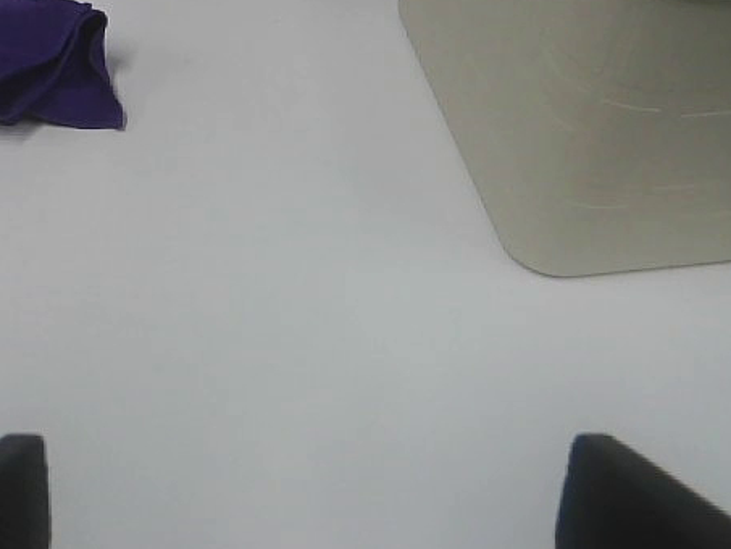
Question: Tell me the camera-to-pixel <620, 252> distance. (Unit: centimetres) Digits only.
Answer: 47.5

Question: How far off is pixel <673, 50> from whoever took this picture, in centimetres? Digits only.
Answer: 36.6

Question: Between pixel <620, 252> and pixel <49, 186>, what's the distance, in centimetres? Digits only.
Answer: 35.5

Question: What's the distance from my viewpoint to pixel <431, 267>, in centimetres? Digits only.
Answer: 48.8

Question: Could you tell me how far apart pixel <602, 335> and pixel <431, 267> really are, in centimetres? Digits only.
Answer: 10.3

